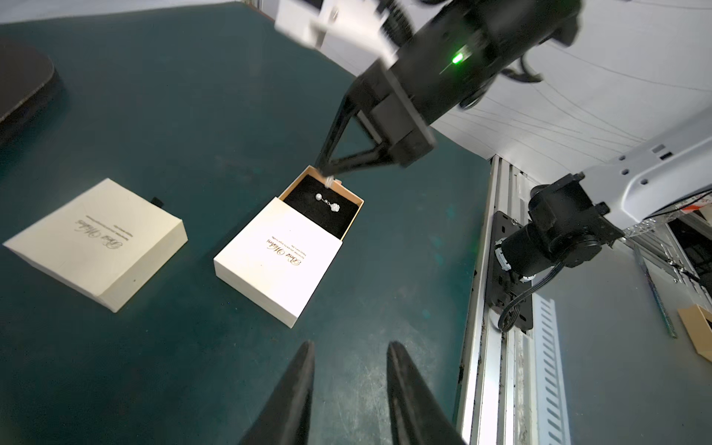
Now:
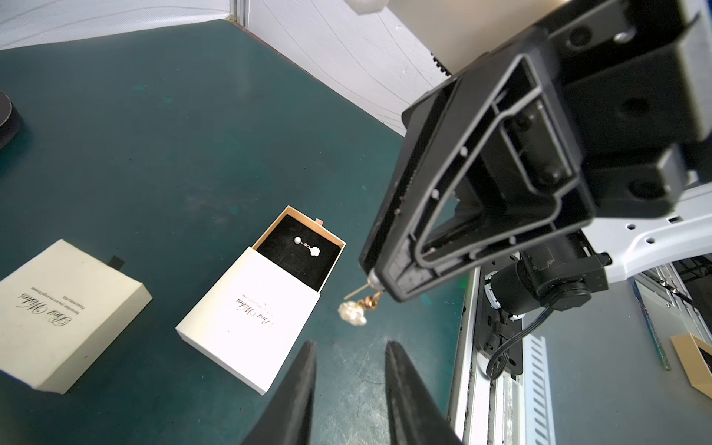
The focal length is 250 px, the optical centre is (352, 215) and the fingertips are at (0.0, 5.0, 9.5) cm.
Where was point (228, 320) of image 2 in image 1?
[260, 257]
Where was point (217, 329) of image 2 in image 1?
[251, 263]
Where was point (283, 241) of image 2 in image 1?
[305, 196]
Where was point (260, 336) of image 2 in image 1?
[289, 273]
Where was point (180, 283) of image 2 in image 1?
[211, 229]
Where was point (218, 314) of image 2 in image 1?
[251, 251]
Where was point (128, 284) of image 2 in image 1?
[170, 219]
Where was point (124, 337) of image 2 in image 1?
[164, 270]
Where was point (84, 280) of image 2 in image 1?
[131, 213]
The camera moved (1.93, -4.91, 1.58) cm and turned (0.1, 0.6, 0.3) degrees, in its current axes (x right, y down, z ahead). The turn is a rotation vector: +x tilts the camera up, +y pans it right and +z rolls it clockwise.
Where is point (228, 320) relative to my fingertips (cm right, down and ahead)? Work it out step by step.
In image 1: (260, 257)
Lens distortion: small
With the camera's turn undone = (260, 257) rotated by (-0.1, -0.6, -0.3) degrees = (257, 258)
Parallax in y = 258 - 320 = -62 px
Pixels from centre = 258 - 215 = 43 px
Depth = (focal length * move down - pixels from centre * move ahead) / parallax = (250 * (-4.91) - 43 * 1.58) / (-62) = (-1227.5 - 67.94) / (-62) = -1295.44 / (-62) = 20.9 cm
Right of the camera ≈ -10.4 cm
Down from the camera ≈ 8.4 cm
From the fingertips = (right, down, depth) - fingertips = (-10.4, 8.4, 20.9) - (0.0, 5.0, 9.5) = (-10.4, 3.4, 11.4) cm
Would closing now pinch that exact spot? no
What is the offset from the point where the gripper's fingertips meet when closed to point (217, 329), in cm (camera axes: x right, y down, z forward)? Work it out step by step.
In image 1: (251, 263)
Lens distortion: small
With the camera's turn undone = (251, 263) rotated by (-0.1, -0.6, -0.3) degrees = (248, 264)
Parallax in y = 264 - 329 = -65 px
Pixels from centre = 264 - 215 = 49 px
Depth = (focal length * move down - pixels from centre * move ahead) / parallax = (250 * (-4.91) - 49 * 1.58) / (-65) = (-1227.5 - 77.42) / (-65) = -1304.92 / (-65) = 20.1 cm
Right of the camera ≈ -10.8 cm
Down from the camera ≈ 8.7 cm
From the fingertips = (right, down, depth) - fingertips = (-10.8, 8.7, 20.1) - (0.0, 5.0, 9.5) = (-10.8, 3.7, 10.6) cm
Would closing now pinch that exact spot? no
